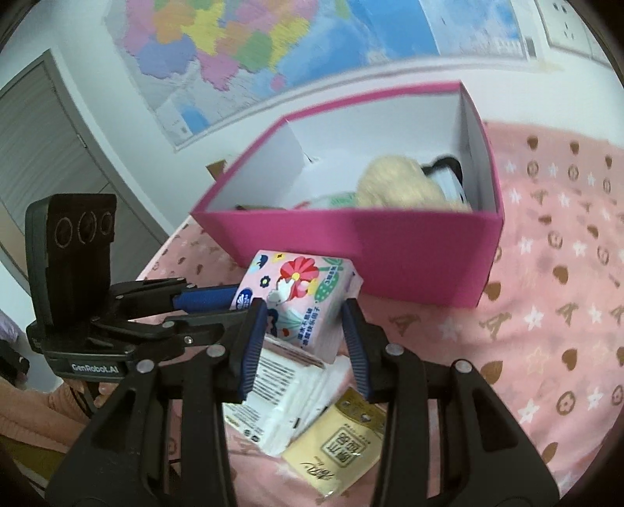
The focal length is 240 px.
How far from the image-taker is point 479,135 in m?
0.14

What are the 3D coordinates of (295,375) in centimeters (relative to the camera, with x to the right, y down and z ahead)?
(-0.5, 9.5, 15.8)

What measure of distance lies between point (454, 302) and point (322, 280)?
111 mm

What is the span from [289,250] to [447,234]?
0.425ft

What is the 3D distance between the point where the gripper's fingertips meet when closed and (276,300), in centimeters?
2.0

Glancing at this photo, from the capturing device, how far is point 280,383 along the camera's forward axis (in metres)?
0.16

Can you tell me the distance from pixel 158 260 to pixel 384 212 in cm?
48.2

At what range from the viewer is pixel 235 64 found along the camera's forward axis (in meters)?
0.34

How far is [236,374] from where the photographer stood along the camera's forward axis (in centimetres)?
6.9

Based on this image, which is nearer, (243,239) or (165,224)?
(243,239)

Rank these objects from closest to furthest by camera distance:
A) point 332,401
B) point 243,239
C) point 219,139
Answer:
point 332,401 < point 243,239 < point 219,139

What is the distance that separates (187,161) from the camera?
0.69 meters

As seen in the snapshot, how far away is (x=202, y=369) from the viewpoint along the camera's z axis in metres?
0.07

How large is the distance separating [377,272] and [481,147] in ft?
0.45

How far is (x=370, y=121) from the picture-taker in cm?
30.7

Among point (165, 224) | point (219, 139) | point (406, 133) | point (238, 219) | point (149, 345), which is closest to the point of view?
point (149, 345)

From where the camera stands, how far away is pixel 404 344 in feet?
0.54

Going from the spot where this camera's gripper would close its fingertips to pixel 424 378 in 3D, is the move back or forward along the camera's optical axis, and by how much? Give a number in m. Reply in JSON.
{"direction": "back", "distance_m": 0.069}

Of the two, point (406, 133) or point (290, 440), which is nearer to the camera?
point (290, 440)

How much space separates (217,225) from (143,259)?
1.33 meters

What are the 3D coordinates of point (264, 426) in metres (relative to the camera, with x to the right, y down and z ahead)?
(-0.028, 0.130, 0.136)

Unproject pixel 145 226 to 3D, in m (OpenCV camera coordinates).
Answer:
(-0.955, -0.123, 1.226)

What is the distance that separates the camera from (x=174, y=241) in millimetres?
467

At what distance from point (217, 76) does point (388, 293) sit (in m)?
0.50

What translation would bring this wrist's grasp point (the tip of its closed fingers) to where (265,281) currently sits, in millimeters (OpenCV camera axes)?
(-25, -14, 20)

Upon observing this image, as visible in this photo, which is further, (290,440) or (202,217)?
(202,217)

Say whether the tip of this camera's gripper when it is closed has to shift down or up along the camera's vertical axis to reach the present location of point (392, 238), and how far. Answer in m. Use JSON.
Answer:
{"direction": "up", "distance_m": 0.041}
